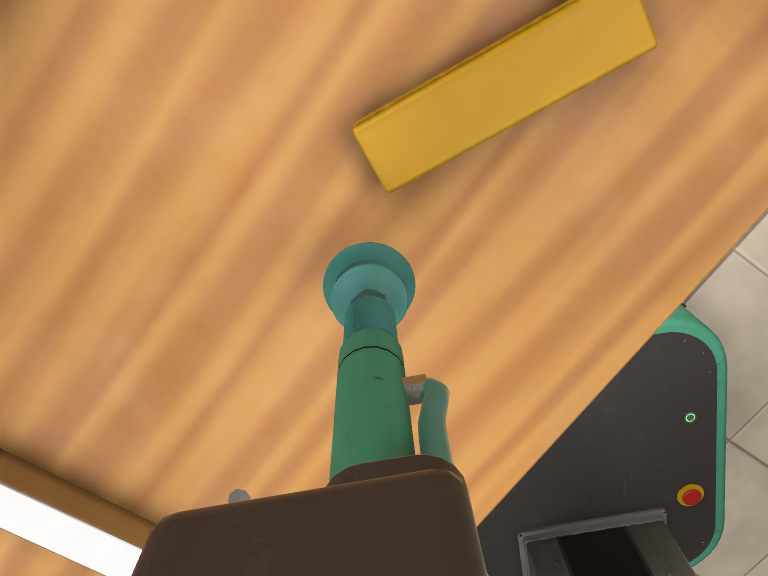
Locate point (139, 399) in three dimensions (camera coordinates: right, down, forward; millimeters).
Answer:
(-111, 50, 294)

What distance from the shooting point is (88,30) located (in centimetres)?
23.8

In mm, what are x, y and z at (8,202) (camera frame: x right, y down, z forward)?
(-150, -34, 260)

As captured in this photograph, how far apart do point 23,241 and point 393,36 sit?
0.558ft

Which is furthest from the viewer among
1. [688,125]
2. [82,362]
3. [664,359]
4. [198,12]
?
[664,359]

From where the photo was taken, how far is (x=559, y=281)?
280 mm

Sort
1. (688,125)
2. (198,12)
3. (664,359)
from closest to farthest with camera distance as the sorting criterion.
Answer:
(198,12), (688,125), (664,359)

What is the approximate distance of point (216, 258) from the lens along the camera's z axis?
27.1 cm

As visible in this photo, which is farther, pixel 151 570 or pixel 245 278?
pixel 245 278

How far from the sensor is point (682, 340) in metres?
1.048

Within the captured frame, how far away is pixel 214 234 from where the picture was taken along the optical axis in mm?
267

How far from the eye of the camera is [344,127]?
0.831ft

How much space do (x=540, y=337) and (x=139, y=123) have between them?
189 millimetres

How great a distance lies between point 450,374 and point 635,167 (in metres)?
0.118

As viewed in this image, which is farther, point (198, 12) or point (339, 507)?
point (198, 12)

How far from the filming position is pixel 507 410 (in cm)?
30.3

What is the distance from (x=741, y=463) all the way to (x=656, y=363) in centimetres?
60.2

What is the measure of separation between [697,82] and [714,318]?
121.7cm

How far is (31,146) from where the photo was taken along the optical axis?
252 mm

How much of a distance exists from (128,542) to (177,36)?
0.224m

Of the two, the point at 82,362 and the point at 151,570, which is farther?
the point at 82,362

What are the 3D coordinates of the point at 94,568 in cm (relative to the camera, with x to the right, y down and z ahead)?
(-13.6, 13.2, 30.6)

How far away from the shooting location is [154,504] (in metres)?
0.316
